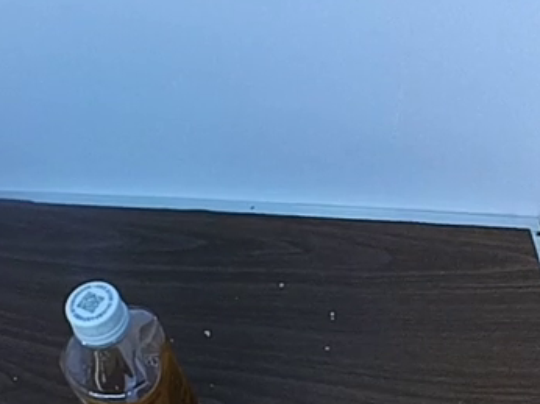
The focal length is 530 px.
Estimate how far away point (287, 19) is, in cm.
45.5
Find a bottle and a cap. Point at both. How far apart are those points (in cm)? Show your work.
Bottle: at (125, 376), depth ≈ 27.5 cm
Cap: at (99, 314), depth ≈ 25.9 cm
Offset in the image plane ≈ 3.8 cm
Depth offset = 27.5 - 25.9 = 1.6 cm
Total distance = sqrt(offset in the image plane^2 + depth offset^2) = sqrt(3.8^2 + 1.6^2) = 4.1 cm
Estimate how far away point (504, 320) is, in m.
0.439
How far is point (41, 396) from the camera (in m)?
0.427
